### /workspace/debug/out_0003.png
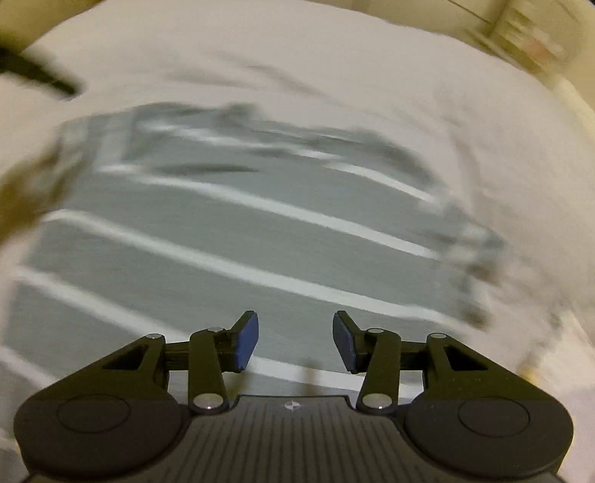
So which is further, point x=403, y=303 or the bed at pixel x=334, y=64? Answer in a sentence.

Comparing point x=403, y=303 with the bed at pixel x=334, y=64, the object at greater depth is the bed at pixel x=334, y=64.

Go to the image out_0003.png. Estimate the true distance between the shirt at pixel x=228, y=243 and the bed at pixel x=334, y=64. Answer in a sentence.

In the real scene, the shirt at pixel x=228, y=243 and the bed at pixel x=334, y=64 are separated by 396 millimetres, point to point.

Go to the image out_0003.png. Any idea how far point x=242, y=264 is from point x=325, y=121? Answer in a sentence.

The direct distance between point x=242, y=264 and point x=325, y=121 works out to 226 millimetres.

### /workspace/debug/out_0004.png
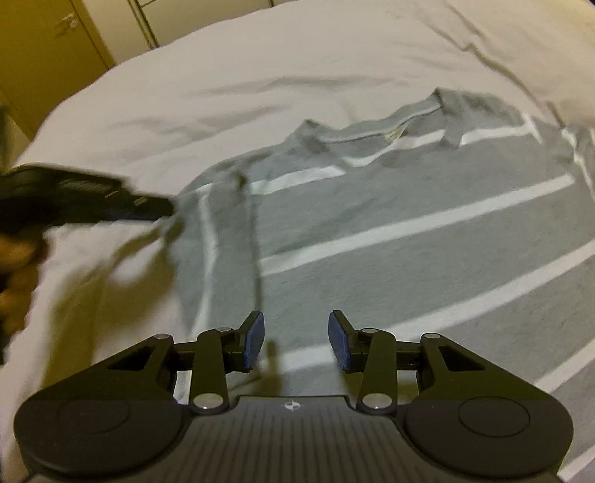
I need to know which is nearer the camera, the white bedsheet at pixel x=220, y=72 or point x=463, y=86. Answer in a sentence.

In the comparison between the white bedsheet at pixel x=220, y=72 and point x=463, y=86, the closer to the camera is point x=463, y=86.

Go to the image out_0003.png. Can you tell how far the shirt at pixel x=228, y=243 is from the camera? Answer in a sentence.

The scene depth at the shirt at pixel x=228, y=243 is 242 millimetres.

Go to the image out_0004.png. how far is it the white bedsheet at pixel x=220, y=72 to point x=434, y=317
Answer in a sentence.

The vector from the white bedsheet at pixel x=220, y=72 to point x=434, y=317 has a length of 443 millimetres.

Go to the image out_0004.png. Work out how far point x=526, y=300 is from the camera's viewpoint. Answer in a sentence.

The scene depth at point x=526, y=300 is 149 millimetres.

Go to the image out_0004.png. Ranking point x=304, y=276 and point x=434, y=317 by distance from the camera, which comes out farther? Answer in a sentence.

Seen from the camera, of point x=304, y=276 and point x=434, y=317 the further one is point x=304, y=276.

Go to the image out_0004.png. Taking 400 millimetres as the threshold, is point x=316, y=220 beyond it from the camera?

No.

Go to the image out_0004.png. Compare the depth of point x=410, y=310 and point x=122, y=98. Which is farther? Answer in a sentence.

When point x=410, y=310 and point x=122, y=98 are compared by camera distance, the farther is point x=122, y=98.

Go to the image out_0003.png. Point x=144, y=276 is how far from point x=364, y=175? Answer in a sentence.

The segment joining point x=364, y=175 and point x=144, y=276 has a length of 251 millimetres.

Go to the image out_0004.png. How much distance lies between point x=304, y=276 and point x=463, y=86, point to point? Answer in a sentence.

Between point x=304, y=276 and point x=463, y=86, the distance is 327 millimetres.

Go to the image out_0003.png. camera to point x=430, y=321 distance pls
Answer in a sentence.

The range from the camera to point x=430, y=321 is 242 millimetres.

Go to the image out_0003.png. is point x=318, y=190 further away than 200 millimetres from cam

Yes.

